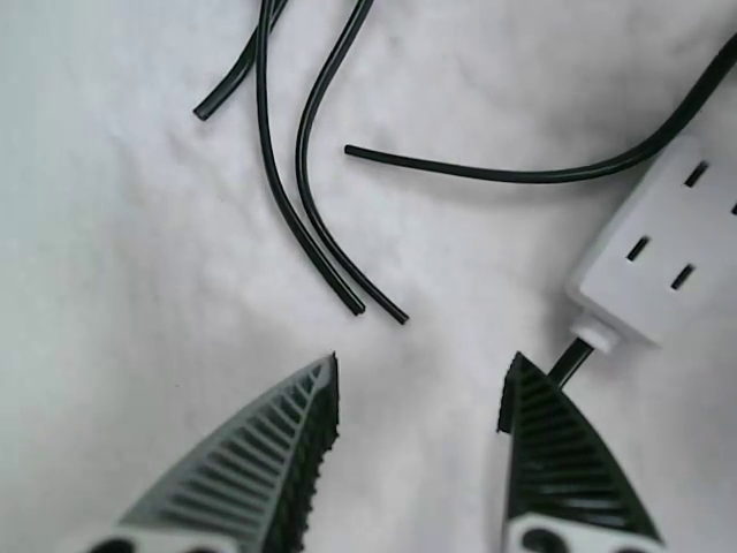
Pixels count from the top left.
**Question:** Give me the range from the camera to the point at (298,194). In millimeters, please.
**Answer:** 170 millimeters

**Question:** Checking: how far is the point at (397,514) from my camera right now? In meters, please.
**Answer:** 0.155 meters

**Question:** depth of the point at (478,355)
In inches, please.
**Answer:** 6.0 inches

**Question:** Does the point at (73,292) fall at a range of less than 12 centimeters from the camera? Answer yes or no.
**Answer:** no

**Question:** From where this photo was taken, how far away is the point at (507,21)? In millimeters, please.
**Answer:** 158 millimeters

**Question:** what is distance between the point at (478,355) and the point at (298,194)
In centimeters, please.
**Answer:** 7.6 centimeters

